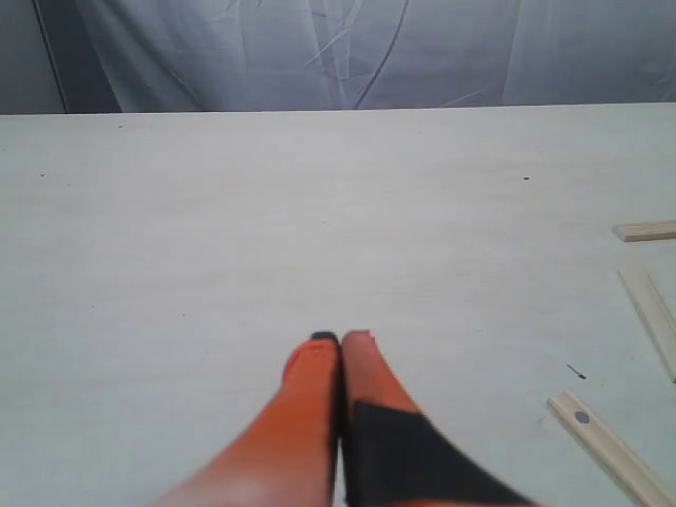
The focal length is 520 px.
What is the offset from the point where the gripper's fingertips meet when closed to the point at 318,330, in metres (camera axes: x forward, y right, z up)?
(0.237, -0.014, -0.037)

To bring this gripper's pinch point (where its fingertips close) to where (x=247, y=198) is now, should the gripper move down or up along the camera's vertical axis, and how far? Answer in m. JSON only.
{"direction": "up", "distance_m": 0.062}

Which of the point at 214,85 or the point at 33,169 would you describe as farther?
the point at 214,85

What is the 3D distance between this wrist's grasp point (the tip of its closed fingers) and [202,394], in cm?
22.0

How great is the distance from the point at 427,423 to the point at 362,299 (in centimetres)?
30.4

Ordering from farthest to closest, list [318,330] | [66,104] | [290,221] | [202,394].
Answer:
[66,104]
[290,221]
[318,330]
[202,394]

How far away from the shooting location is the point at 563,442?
29.2 centimetres

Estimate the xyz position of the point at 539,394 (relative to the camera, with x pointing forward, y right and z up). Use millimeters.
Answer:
(317, 123, -100)

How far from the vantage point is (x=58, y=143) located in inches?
22.80

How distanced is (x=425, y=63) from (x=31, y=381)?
0.672 meters

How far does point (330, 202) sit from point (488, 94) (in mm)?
463

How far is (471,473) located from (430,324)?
302mm

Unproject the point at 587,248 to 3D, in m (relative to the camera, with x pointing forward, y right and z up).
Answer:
(0.440, 0.211, -0.016)

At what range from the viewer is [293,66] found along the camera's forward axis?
2.588 ft

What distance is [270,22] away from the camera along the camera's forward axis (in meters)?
0.751

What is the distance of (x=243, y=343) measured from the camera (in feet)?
1.134

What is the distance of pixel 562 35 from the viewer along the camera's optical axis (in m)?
0.783

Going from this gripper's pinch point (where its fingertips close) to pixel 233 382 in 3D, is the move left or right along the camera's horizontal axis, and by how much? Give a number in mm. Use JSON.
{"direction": "left", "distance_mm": 64}

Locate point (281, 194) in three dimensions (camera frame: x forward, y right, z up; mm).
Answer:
(501, -53, 34)

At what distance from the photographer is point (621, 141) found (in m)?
0.617

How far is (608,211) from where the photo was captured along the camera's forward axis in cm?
48.8

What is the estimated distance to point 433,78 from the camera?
0.812 meters

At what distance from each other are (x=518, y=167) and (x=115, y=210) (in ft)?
1.327

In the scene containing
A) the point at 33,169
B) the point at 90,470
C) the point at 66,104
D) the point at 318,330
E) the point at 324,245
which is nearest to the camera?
the point at 90,470

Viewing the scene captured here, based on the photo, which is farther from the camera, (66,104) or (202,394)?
(66,104)

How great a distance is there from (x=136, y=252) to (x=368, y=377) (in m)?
0.369
